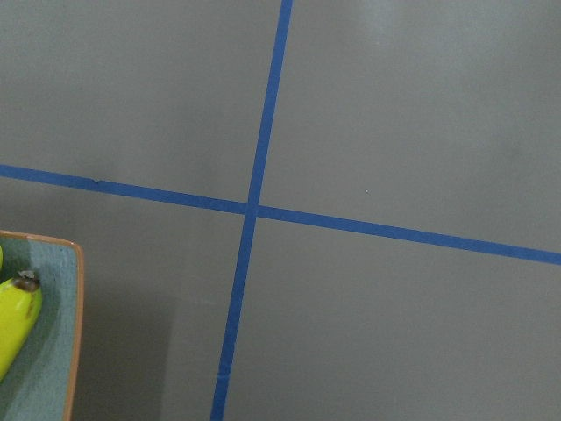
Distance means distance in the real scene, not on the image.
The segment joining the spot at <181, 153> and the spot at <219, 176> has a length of 4 centimeters.
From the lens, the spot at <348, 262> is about 35 centimeters away.
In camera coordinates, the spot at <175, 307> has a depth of 34 centimeters.
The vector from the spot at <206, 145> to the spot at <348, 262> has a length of 16 centimeters.
